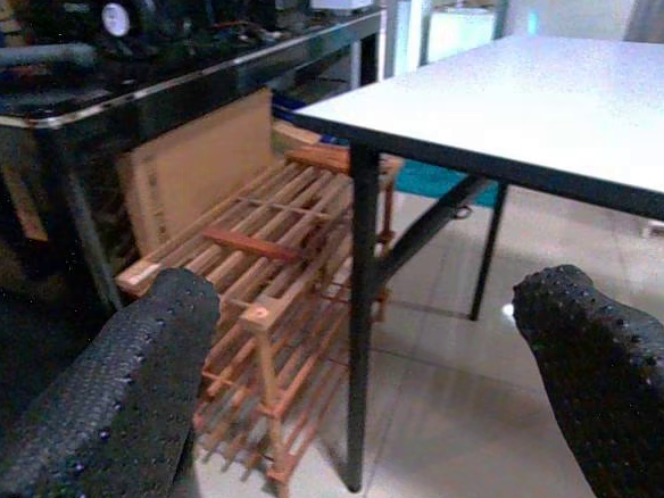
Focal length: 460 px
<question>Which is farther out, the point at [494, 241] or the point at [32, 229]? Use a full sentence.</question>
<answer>When the point at [494, 241] and the point at [32, 229] are compared by camera distance, the farther is the point at [494, 241].</answer>
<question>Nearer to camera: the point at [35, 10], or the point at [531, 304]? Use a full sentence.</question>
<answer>In this photo, of the point at [35, 10] and the point at [531, 304], the one closer to the camera is the point at [531, 304].</answer>
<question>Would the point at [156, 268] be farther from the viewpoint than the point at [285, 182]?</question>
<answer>Nope.</answer>
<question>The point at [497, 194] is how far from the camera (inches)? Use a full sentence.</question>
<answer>The depth of the point at [497, 194] is 39.4 inches.</answer>
